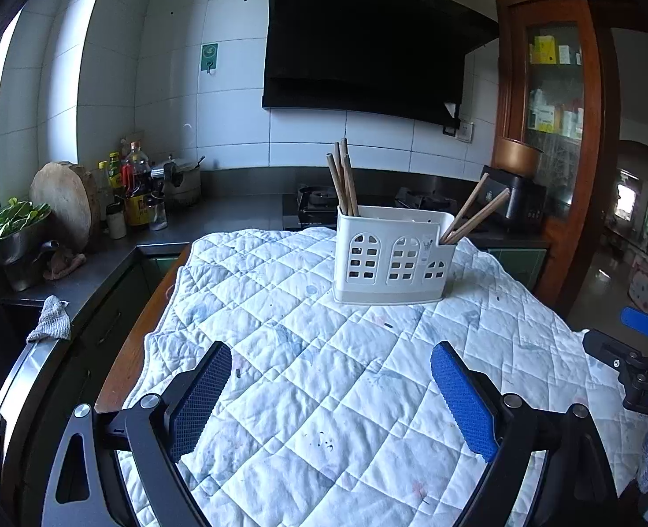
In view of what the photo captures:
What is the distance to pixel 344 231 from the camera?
0.376 metres

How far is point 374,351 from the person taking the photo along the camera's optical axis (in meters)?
0.333

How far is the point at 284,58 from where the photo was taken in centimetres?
83.2

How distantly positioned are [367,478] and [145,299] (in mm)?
768

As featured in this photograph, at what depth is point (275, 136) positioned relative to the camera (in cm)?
106.3

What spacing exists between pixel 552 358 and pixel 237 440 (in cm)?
45.4

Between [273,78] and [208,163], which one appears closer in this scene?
[273,78]

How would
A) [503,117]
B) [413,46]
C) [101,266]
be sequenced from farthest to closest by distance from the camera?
[503,117] → [413,46] → [101,266]

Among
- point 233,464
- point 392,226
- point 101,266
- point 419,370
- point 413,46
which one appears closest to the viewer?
point 233,464

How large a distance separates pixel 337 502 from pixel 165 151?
1.309 m

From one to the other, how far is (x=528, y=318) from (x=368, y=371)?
0.339m

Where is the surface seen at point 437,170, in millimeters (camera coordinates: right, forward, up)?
(566, 1229, 474)

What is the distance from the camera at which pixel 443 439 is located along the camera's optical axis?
213mm

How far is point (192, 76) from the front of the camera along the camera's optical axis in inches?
33.96

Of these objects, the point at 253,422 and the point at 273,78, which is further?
the point at 273,78

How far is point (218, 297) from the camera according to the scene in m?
0.430

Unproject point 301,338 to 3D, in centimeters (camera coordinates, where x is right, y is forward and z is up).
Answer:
(-3.0, 35.4, -10.0)

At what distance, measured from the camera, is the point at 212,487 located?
163mm

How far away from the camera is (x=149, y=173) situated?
0.732m

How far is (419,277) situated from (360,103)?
0.893 m

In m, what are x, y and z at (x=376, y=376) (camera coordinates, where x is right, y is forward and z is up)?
(0.061, 0.295, -0.132)

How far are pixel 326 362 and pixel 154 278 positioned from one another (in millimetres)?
647
